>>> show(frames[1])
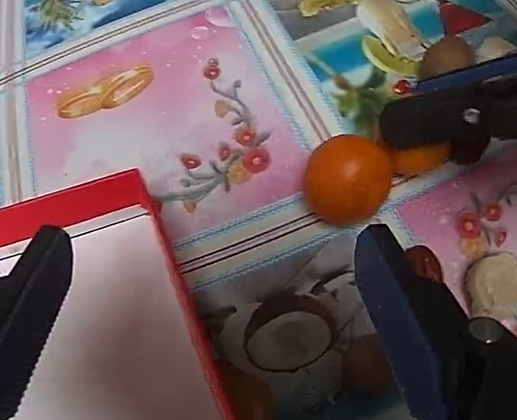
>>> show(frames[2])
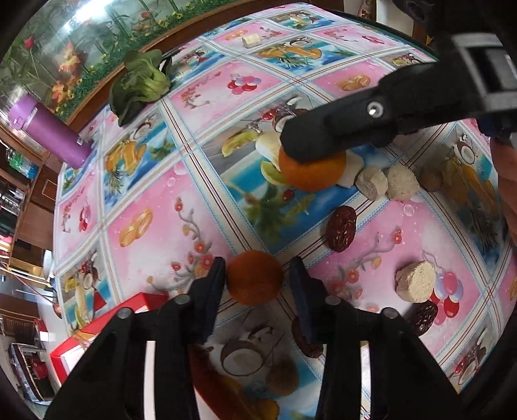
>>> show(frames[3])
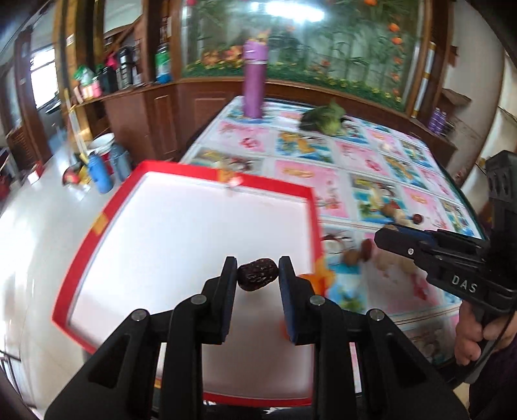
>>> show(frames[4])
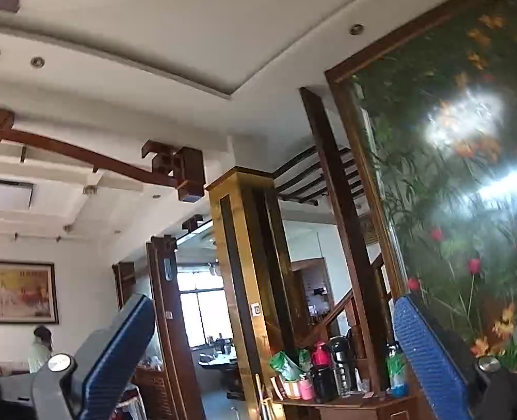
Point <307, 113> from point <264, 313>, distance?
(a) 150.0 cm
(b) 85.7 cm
a
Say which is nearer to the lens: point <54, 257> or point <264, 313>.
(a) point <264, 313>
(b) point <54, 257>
a
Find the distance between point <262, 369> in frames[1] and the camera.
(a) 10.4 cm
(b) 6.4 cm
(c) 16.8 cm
c
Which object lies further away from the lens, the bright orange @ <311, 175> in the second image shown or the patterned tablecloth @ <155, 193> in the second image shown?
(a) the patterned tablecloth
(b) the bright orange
a
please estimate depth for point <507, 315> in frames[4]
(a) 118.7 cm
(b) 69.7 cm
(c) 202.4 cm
a
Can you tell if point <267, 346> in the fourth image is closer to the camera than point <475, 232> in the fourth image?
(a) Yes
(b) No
b
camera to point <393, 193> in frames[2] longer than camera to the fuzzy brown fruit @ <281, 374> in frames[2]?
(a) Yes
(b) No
a
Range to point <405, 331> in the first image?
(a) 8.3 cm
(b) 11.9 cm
a
